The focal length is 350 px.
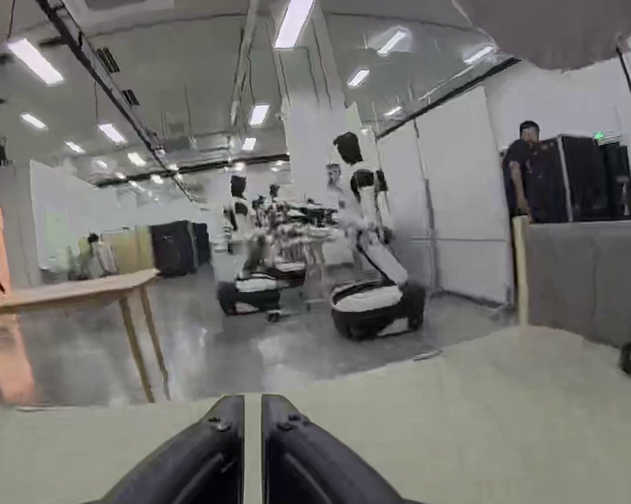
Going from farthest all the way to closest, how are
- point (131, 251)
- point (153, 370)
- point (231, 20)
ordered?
1. point (131, 251)
2. point (231, 20)
3. point (153, 370)

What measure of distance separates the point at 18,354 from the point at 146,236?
435.3 centimetres

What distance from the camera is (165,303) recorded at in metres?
4.952

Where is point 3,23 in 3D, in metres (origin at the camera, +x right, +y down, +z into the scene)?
(-4.614, -3.669, 2.991)

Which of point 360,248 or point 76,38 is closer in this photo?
point 360,248

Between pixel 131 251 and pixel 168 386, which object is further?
pixel 131 251

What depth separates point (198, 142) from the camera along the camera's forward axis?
766.0 centimetres

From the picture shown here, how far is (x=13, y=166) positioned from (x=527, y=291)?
7782 millimetres

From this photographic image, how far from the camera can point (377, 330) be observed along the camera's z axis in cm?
247.5

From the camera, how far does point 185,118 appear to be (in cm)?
812.2

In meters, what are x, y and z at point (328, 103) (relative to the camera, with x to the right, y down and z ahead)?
(0.307, -2.677, 5.916)

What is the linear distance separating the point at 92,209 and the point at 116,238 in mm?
989

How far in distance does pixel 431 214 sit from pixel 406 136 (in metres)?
0.879

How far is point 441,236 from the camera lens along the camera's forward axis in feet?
10.851

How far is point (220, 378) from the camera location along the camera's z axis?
215.2 centimetres

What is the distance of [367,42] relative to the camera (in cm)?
679.0

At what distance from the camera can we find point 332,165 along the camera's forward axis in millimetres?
5943

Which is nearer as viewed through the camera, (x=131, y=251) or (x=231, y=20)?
(x=231, y=20)

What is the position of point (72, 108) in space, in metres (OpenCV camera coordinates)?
(-5.296, -3.286, 5.928)

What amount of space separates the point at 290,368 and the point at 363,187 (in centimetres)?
132.7

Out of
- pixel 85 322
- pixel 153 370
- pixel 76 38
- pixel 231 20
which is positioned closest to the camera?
pixel 153 370

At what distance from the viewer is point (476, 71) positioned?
698.1 centimetres

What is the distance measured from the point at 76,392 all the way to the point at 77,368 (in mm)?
603
